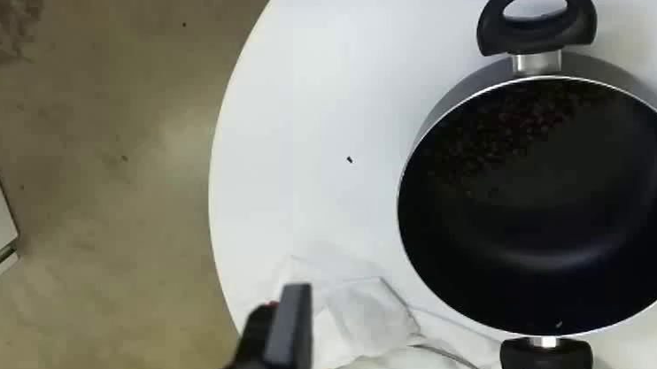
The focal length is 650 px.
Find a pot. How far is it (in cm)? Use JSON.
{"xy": [554, 190], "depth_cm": 64.3}
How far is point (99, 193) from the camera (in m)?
1.806
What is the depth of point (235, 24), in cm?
147.2
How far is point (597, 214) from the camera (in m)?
0.641
